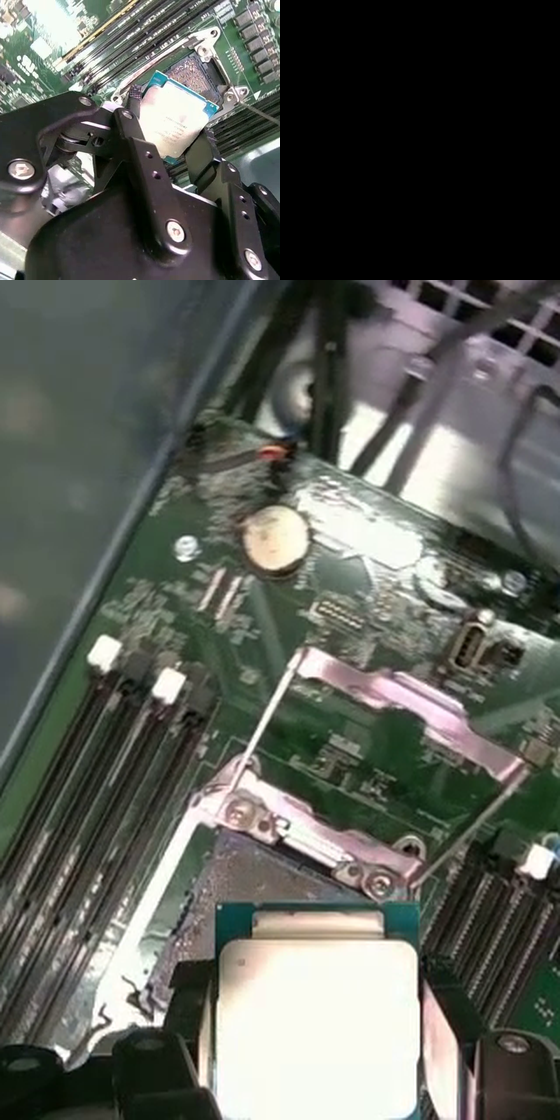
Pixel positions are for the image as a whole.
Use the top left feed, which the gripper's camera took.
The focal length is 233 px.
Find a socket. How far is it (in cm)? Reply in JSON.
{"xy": [195, 71], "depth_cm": 18.5}
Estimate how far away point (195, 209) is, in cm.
8.4
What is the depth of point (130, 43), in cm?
17.4
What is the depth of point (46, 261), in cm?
4.9
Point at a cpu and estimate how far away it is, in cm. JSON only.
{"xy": [177, 116], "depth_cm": 14.0}
